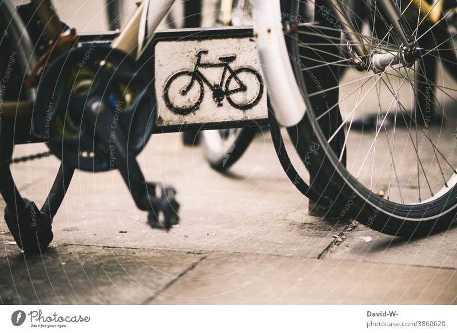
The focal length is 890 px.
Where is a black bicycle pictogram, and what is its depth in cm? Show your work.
Location: (217, 89)
Edge pixels: (164, 91), (263, 81)
Size in pixels = sqrt((263 - 164)^2 + (91 - 81)^2) = 100 px
Physical size ≈ 18.2 cm
Depth = focal length * physical size / size in pixels = 890 * 18.2 / 100 = 162.0 cm
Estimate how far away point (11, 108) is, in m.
1.49
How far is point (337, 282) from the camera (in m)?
1.50
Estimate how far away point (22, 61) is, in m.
1.49
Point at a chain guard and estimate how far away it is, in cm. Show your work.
Location: (75, 99)
Edge pixels: (55, 153), (130, 57)
Size in pixels = sqrt((130 - 55)^2 + (153 - 57)^2) = 122 px
Physical size ≈ 19.8 cm
Depth = focal length * physical size / size in pixels = 890 * 19.8 / 122 = 144.4 cm
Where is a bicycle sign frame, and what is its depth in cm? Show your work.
Location: (217, 88)
Edge pixels: (143, 53), (265, 101)
Size in pixels = sqrt((265 - 143)^2 + (101 - 53)^2) = 131 px
Physical size ≈ 24.2 cm
Depth = focal length * physical size / size in pixels = 890 * 24.2 / 131 = 164.4 cm
